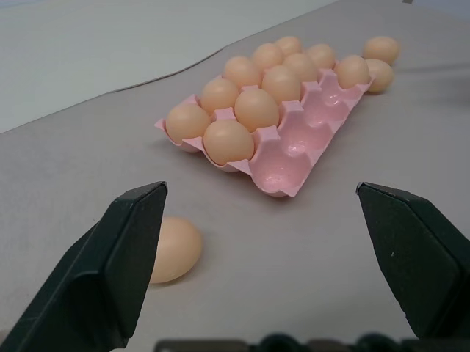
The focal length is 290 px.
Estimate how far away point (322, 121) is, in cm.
28.9
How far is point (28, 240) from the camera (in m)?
0.200
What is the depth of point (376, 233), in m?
0.091
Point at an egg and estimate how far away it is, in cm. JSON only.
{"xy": [180, 240], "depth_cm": 17.6}
